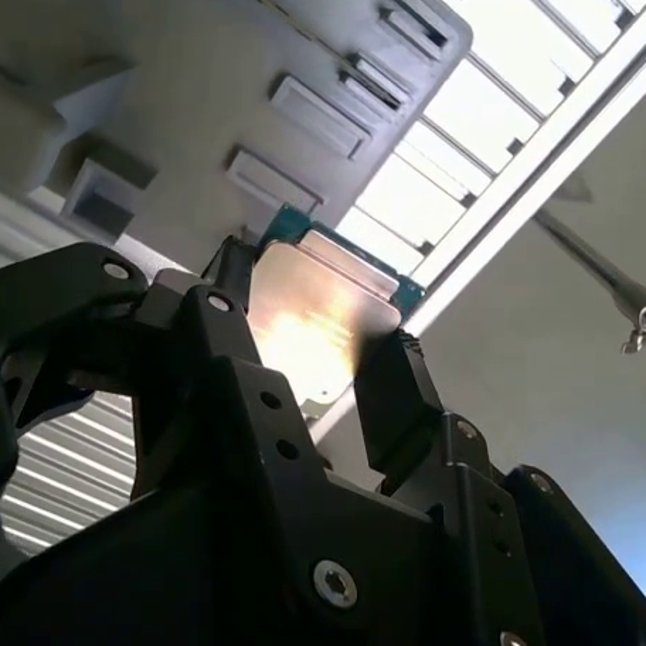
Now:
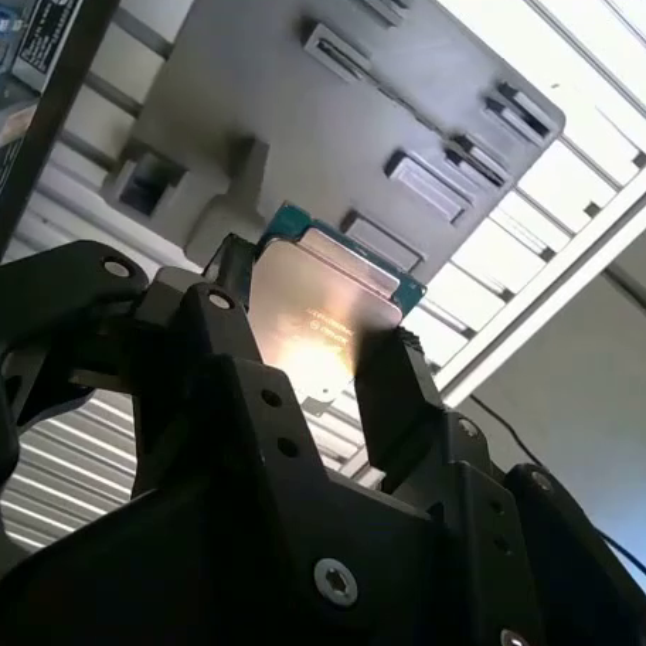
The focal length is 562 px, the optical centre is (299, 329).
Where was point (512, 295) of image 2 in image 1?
[431, 247]
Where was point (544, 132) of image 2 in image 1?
[443, 43]
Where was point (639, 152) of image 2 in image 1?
[565, 78]
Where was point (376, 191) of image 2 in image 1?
[262, 121]
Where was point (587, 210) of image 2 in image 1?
[510, 148]
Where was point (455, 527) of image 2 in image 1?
on the gripper
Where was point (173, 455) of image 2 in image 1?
on the gripper
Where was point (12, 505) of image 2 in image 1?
out of view
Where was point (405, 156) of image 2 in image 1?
[289, 77]
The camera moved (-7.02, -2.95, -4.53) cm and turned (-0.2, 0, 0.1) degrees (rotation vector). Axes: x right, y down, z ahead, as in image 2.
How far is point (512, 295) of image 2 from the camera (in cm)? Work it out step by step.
Same point in image 1: (431, 247)
Lens distortion: small
Corrected for the turn = (431, 247) rotated by (0.2, 0, -0.1) degrees = (431, 245)
Shift in x = 431 - 512 = -81 px
Pixels from centre = 431 - 299 = 132 px
Depth = (focal length × move right - pixels from centre × move ahead) / shift = (562 × (-7.02) - 132 × (-4.53)) / (-81) = (-3945.24 - (-597.96)) / (-81) = -3347.28 / (-81) = 41.3 cm
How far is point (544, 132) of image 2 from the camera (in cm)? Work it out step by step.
Same point in image 1: (443, 43)
Lens distortion: small
Corrected for the turn = (443, 43) rotated by (0.2, 0, -0.1) degrees = (443, 40)
Shift in x = 443 - 544 = -101 px
Pixels from centre = 443 - 299 = 144 px
Depth = (focal length × move right - pixels from centre × move ahead) / shift = (562 × (-7.02) - 144 × (-4.53)) / (-101) = (-3945.24 - (-652.32)) / (-101) = -3292.92 / (-101) = 32.6 cm
